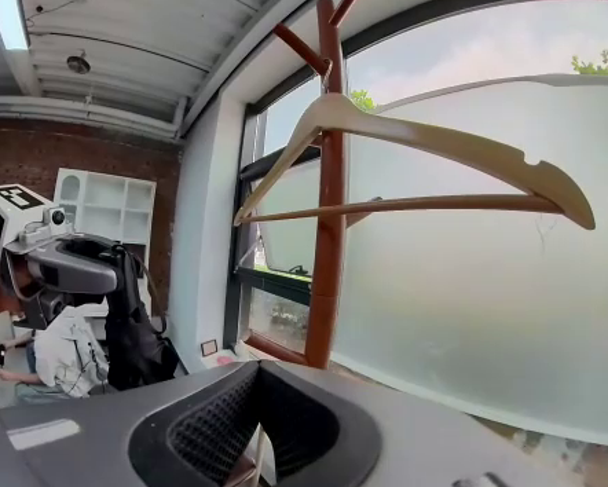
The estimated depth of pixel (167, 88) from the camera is 1.6 m.
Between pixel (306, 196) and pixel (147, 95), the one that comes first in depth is pixel (306, 196).
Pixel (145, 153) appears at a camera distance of 1.9 m.
